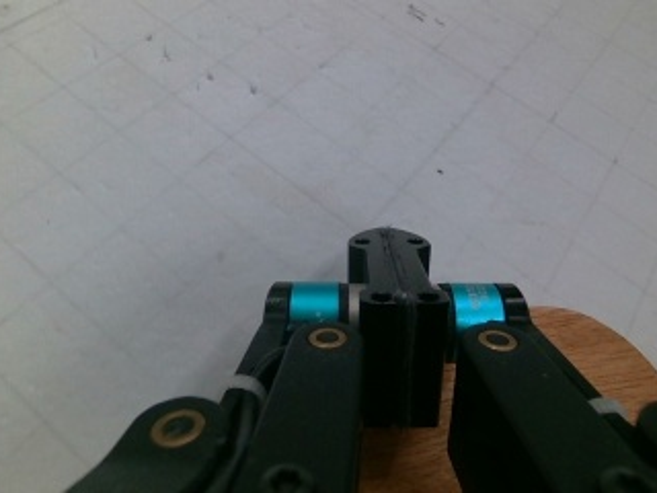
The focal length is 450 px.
What's the depth of the point at <378, 309> in this frame?
A) 32.6 cm B) 15.3 cm C) 7.2 cm
C) 7.2 cm
More than 31 cm between the camera and the point at <257, 77>?
A) No B) Yes
A) No
The point at <87, 290> or the point at <637, 187>, farther from camera?
A) the point at <637, 187> B) the point at <87, 290>
A) the point at <637, 187>
Depth to the point at <83, 387>, please.
A) 16.1 cm B) 9.6 cm C) 27.1 cm D) 45.5 cm
B) 9.6 cm
depth of the point at <364, 138>
A) 4.3 cm B) 7.7 cm C) 2.5 cm D) 13.6 cm
D) 13.6 cm
How far is the point at <257, 77> located from the point at <378, 309>?
A) 2.1 cm B) 1.0 cm C) 4.6 cm D) 10.0 cm
D) 10.0 cm
distance from camera to the point at <614, 352>?
A) 36.1 cm B) 9.6 cm C) 4.9 cm D) 18.6 cm
B) 9.6 cm
